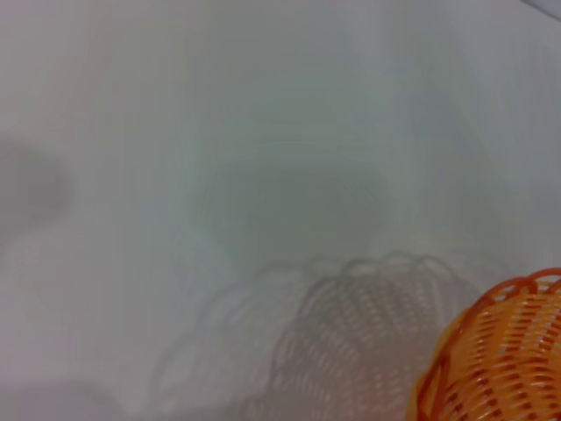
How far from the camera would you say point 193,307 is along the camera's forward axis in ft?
0.621

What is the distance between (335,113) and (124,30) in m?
0.105

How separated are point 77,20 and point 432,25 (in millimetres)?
226

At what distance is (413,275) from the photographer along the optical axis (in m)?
0.266

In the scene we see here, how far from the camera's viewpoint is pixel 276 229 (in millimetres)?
219

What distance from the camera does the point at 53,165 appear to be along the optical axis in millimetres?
175

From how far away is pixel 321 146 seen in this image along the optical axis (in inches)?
9.78

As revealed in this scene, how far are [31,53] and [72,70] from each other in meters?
0.014

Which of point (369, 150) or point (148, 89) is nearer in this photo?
point (148, 89)

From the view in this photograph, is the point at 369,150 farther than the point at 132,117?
Yes

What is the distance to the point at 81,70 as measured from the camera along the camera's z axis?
0.189 metres

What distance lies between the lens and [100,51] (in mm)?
195

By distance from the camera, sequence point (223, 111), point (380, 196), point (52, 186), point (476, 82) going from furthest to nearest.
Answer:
point (476, 82), point (380, 196), point (223, 111), point (52, 186)

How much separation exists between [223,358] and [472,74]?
0.848 feet

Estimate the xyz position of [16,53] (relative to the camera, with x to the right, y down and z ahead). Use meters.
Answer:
(-0.085, -0.053, 0.178)

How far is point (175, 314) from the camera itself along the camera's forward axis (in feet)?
0.610

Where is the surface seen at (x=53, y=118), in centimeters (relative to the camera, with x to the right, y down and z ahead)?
(-7.3, -3.1, 18.0)

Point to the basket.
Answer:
(500, 351)
